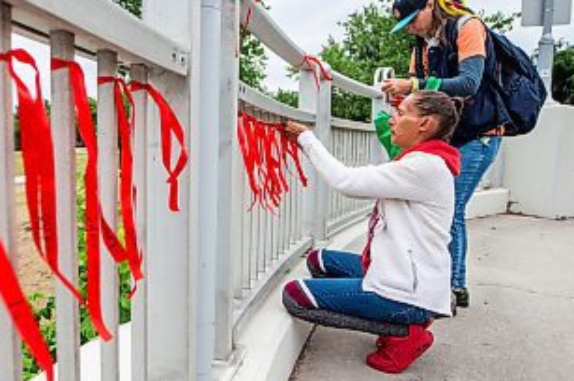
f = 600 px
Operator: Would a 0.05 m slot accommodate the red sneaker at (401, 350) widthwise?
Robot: nope
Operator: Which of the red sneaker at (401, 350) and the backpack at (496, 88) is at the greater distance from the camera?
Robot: the backpack
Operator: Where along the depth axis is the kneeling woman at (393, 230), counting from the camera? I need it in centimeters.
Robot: around 203.6 cm
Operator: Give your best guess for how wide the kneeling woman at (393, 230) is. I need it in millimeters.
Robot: around 469 mm
